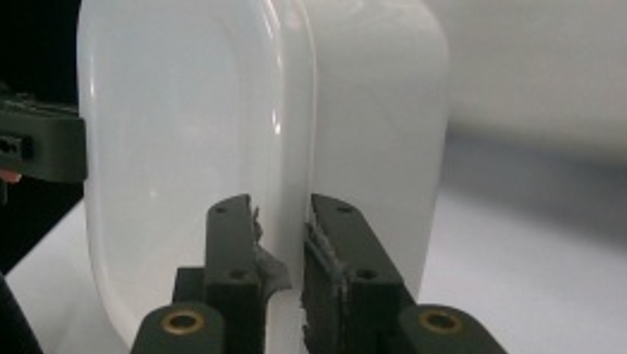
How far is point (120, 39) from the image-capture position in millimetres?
163

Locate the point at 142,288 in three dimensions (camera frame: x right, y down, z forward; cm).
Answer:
(-6.1, 3.9, 17.6)

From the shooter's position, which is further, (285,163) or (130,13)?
(130,13)

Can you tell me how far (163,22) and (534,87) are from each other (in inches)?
9.79

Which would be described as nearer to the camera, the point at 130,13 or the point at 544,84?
the point at 130,13

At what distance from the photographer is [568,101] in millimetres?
307

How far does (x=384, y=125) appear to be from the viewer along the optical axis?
0.434 feet

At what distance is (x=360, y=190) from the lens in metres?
0.13

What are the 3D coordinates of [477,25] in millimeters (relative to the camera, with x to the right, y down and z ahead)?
(112, -105, 390)

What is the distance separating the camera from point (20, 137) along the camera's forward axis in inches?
6.73

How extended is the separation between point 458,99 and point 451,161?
4.3 centimetres

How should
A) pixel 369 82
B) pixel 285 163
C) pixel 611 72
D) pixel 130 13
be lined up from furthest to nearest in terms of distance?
pixel 611 72 → pixel 130 13 → pixel 369 82 → pixel 285 163

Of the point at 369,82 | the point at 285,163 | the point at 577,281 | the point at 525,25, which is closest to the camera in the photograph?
the point at 285,163

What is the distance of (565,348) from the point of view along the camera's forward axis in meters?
0.23

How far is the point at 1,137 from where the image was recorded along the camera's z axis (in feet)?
0.56

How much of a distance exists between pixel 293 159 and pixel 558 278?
20.1cm

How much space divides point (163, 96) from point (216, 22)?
0.04m

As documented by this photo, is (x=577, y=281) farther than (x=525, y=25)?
No

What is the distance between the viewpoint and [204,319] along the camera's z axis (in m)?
0.07

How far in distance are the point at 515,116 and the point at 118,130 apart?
0.23 meters

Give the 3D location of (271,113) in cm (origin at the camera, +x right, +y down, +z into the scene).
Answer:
(-0.8, -1.2, 9.8)

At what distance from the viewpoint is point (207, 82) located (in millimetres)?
128

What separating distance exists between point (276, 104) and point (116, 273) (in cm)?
12.1
